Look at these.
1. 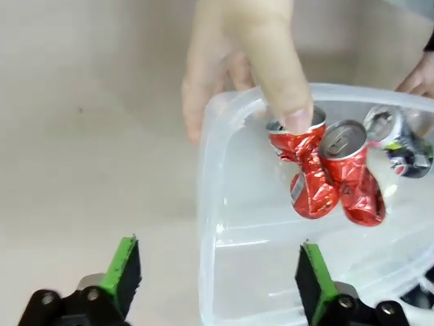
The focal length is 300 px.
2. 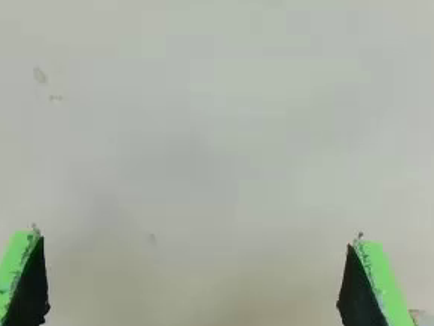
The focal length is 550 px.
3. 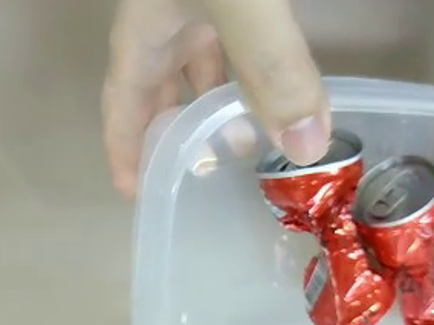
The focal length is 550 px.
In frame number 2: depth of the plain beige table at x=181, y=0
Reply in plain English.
9.5 inches from the camera.
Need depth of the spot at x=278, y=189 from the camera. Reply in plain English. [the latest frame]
Estimated at 9.6 inches.
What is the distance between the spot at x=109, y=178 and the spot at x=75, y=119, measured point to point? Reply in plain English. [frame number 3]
About 1.9 inches, straight-line.
